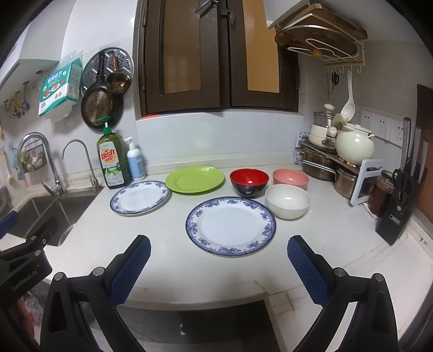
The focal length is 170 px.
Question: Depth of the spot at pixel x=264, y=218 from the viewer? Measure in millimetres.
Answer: About 408 millimetres

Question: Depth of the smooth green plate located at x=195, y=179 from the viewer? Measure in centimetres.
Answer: About 62.7 centimetres

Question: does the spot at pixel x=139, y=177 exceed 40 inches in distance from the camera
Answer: No

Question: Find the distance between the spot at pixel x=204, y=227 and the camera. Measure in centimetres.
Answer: About 39.3 centimetres

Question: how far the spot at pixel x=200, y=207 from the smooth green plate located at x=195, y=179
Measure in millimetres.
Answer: About 198 millimetres

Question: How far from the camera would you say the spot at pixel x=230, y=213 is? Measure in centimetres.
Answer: About 44.3 centimetres

